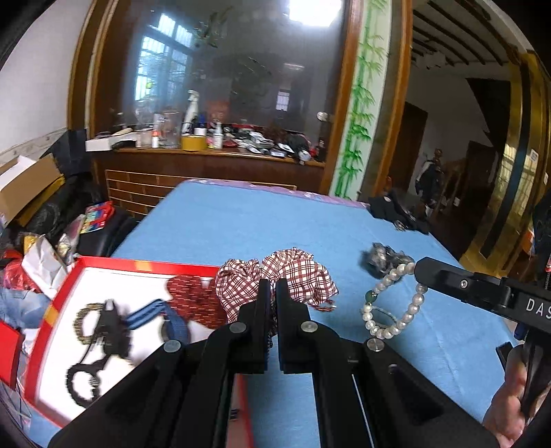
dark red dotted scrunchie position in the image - (188, 300)
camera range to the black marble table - not in frame
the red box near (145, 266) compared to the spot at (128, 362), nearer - the spot at (128, 362)
